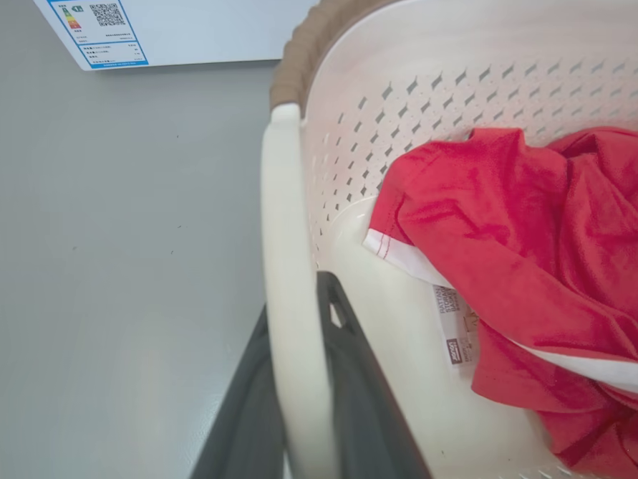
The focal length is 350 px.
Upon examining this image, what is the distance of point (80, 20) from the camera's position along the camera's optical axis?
221 mm

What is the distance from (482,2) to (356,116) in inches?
2.73

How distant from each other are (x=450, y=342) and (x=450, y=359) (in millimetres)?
11

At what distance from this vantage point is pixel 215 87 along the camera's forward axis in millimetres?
283

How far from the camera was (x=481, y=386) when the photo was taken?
0.203 meters

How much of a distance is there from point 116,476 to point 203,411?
6.3 cm

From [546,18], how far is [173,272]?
25.1 centimetres

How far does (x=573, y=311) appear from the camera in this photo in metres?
0.185

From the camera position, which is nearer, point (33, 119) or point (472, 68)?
point (472, 68)

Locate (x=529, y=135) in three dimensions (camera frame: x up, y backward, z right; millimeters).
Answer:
(66, -229, 135)

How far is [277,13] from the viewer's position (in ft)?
0.737

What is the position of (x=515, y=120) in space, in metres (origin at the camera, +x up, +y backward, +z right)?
(0.073, -0.219, 0.120)

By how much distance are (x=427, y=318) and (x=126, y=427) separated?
20.5 centimetres

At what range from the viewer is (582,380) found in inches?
7.54

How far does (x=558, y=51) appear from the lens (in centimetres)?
17.7

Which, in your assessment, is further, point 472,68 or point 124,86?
point 124,86

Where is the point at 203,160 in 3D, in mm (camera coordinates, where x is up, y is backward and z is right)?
(60, -268, -87)

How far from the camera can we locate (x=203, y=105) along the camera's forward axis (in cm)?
27.9

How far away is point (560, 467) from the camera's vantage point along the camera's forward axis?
19.0cm

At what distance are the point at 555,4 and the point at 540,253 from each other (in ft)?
0.430
